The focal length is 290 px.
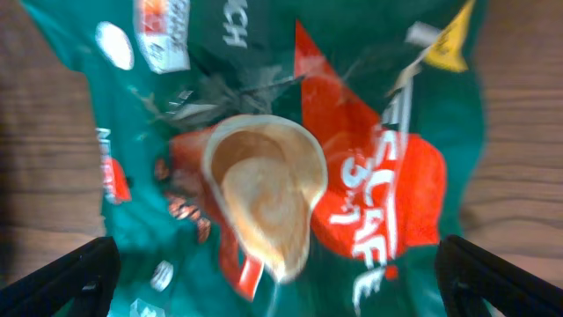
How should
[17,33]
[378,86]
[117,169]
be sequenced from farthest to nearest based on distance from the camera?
[17,33], [117,169], [378,86]

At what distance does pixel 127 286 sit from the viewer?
0.129 meters

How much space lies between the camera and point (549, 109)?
0.163 meters

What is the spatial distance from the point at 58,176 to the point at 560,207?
331mm

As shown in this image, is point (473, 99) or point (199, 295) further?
point (473, 99)

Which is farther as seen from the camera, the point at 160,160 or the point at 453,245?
the point at 160,160

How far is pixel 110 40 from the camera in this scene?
97 mm

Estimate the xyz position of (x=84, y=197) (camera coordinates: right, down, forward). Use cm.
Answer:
(-13.8, 2.9, 20.0)

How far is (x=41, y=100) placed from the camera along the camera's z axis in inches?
7.34

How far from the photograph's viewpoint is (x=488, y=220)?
0.594 feet

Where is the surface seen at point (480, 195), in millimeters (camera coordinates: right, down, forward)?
(127, 24, 178)

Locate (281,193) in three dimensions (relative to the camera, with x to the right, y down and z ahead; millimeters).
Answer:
(1, 12, 95)

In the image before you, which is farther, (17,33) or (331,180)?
(17,33)

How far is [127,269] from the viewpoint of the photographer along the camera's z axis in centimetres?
13.0

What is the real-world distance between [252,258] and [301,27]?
83mm

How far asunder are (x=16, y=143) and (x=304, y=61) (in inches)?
8.51

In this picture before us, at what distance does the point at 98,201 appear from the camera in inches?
7.86

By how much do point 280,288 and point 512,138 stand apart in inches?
6.41

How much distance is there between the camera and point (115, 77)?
4.17 inches

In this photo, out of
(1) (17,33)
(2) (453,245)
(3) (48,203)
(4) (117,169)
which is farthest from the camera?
(3) (48,203)

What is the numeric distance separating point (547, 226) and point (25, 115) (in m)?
0.348

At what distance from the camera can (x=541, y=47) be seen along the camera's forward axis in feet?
0.513

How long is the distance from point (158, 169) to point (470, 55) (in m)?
0.174
